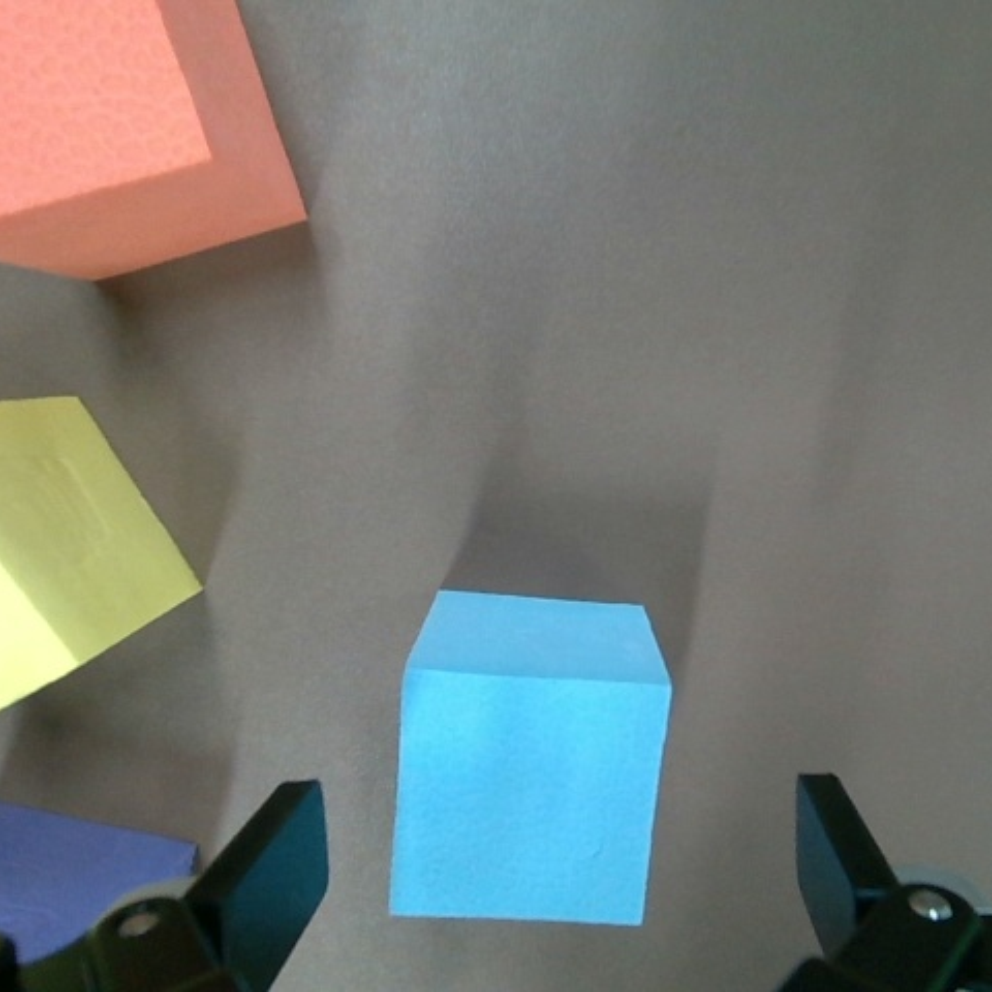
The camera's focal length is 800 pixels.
Question: Hey, how wide's the light blue block @ <532, 755>? Roughly is fine.
Answer: approximately 5 centimeters

Question: How long do you think the light blue block @ <532, 755> is? Roughly is fine.
Answer: approximately 8 centimeters

Question: How much distance separates the camera from the orange block @ <104, 125>? Roughly is fine.
Answer: approximately 15 centimeters

Question: If you stretched a string from the light blue block @ <532, 755> straight to the yellow block @ <42, 548>, how long would it be? Roughly is fine.
Answer: approximately 12 centimeters

